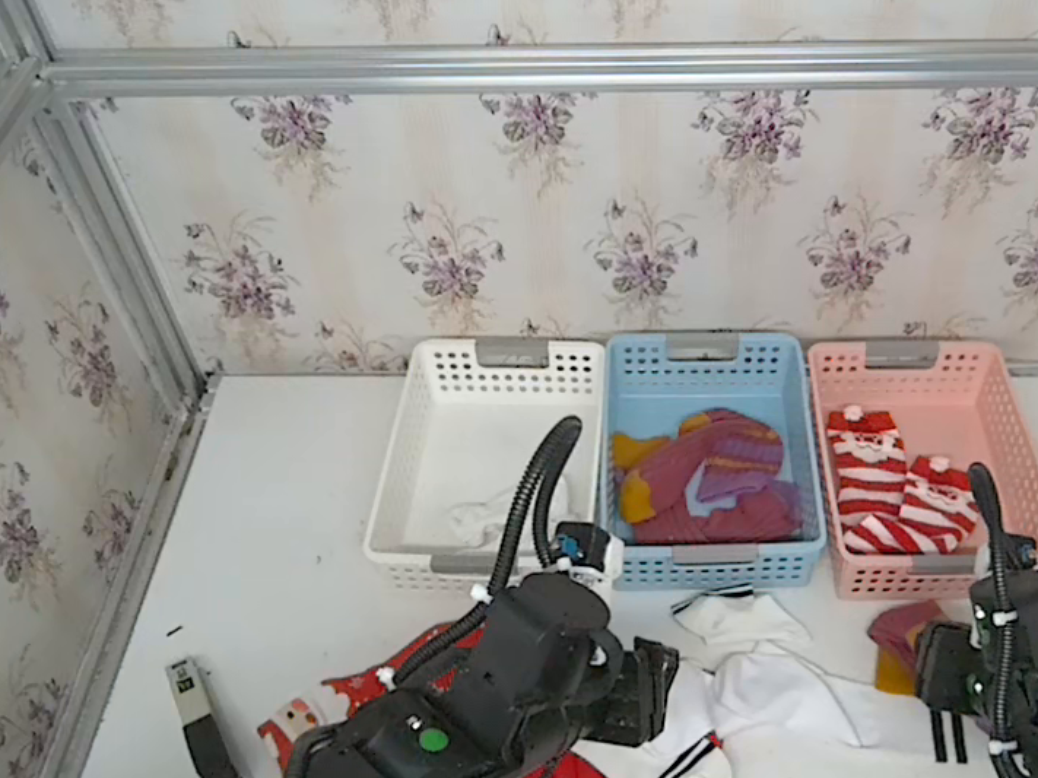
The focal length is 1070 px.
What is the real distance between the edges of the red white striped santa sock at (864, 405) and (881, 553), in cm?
19.7
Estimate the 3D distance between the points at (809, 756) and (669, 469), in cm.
32.3
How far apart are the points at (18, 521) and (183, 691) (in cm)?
21.9
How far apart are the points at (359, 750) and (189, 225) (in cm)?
76.0
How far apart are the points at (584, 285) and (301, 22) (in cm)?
37.5
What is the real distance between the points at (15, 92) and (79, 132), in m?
0.092
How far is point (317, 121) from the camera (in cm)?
102.5
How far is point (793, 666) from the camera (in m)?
0.971
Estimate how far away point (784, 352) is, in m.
1.146
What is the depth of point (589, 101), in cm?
102.4
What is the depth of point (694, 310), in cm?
119.7
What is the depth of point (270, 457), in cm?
120.4
